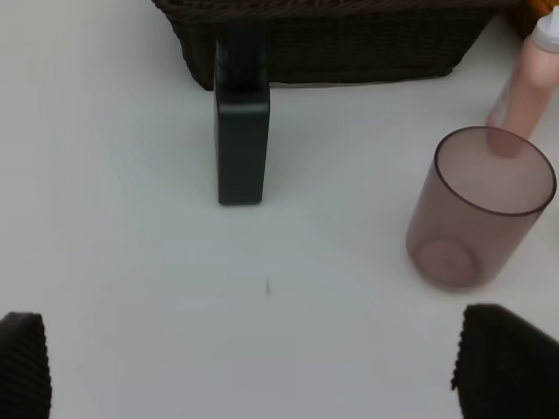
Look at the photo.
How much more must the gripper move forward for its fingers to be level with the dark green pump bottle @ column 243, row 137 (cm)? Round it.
Roughly 28 centimeters
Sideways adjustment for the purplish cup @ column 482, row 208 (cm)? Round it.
Right 14 centimeters
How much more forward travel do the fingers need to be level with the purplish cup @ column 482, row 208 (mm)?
Roughly 213 millimeters
